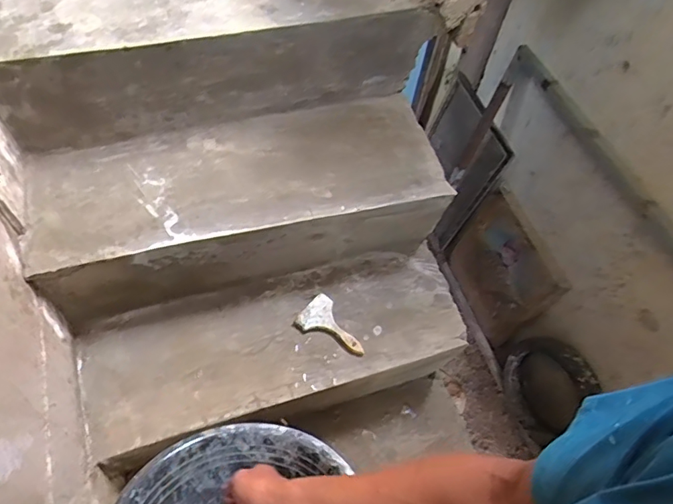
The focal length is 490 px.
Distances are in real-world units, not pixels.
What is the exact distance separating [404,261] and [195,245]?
531mm

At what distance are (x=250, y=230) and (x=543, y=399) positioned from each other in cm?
159.9

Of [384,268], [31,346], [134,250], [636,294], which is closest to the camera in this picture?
[31,346]

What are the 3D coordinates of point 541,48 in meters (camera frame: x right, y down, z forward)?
(0.728, -0.723, 1.753)

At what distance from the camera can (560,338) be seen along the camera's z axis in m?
2.094

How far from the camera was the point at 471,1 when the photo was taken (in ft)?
3.400

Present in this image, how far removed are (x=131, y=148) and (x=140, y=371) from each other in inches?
18.73

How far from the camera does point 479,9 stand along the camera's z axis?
1.068 meters

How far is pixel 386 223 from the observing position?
111.3 centimetres

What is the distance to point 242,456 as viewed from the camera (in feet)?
2.299

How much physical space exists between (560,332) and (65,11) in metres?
2.014

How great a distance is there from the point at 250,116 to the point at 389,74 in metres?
0.336

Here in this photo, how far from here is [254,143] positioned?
43.63 inches

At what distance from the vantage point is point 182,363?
1.074m

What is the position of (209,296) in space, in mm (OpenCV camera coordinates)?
(-289, 100, 1119)

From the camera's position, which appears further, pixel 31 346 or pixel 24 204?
pixel 24 204

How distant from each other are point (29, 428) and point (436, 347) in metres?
0.795

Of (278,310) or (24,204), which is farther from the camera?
(278,310)

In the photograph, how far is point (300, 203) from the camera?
1042 millimetres

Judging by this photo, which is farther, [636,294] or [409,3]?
[636,294]

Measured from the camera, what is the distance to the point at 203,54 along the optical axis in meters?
0.978

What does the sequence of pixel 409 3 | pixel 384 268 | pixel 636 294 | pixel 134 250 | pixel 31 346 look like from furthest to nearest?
pixel 636 294 → pixel 384 268 → pixel 409 3 → pixel 134 250 → pixel 31 346

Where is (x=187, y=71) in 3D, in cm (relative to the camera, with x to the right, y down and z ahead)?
(-30.0, -36.3, 99.3)
